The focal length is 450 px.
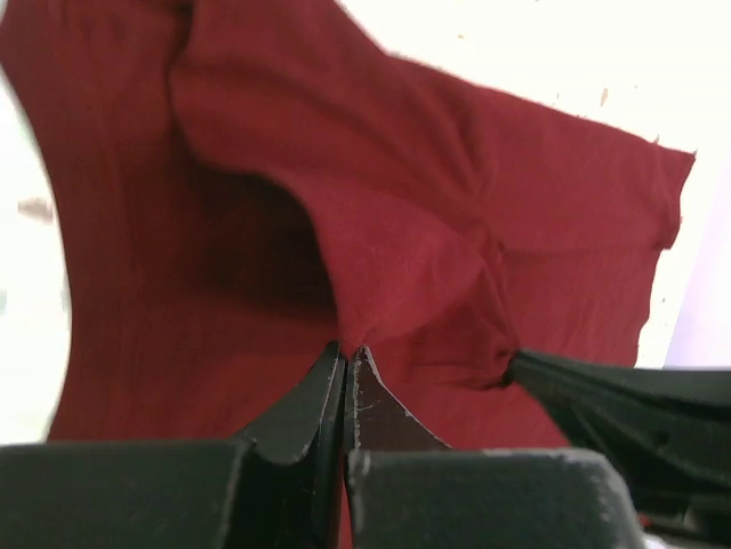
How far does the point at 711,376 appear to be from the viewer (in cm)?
18.4

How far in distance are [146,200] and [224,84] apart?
55mm

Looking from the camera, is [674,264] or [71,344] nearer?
[71,344]

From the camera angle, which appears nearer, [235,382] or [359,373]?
[359,373]

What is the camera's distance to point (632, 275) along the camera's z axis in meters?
0.510

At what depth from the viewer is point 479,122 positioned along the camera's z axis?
26.6 cm

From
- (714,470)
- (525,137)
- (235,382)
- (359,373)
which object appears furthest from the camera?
(525,137)

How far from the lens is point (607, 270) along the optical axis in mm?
466

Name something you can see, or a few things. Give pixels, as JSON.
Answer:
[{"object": "cloth", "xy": [388, 229]}]

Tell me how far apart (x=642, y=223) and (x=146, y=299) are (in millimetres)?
491

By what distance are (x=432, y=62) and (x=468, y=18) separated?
39 millimetres

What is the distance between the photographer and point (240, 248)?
0.203m

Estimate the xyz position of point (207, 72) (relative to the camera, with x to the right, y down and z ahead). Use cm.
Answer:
(-6.4, -7.9, 17.0)

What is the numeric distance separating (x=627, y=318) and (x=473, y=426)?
291 millimetres

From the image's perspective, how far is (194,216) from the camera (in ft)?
0.615

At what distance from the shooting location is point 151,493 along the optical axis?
3.1 centimetres

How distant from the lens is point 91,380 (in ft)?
0.580

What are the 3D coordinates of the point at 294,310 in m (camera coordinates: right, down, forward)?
(-0.040, 0.016, 0.228)
